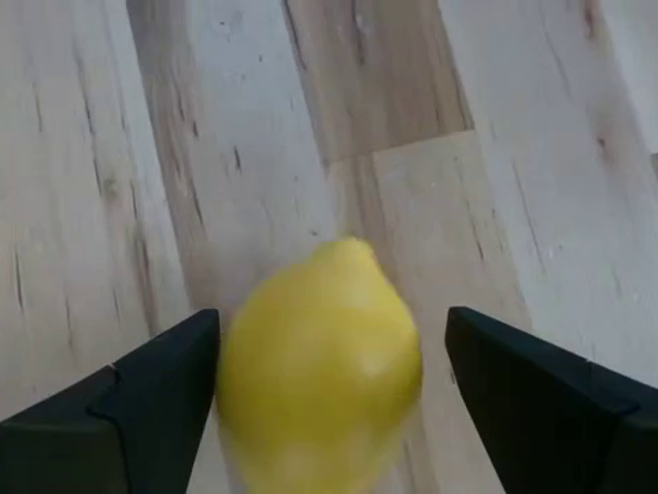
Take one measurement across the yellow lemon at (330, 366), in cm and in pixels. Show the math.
Real size ≈ 4.3 cm
Opposite edges: (220, 366), (421, 366)
Size in pixels = 421 - 220 = 201 px
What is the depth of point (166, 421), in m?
0.073
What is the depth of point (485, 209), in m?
0.121
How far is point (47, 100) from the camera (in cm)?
12.8
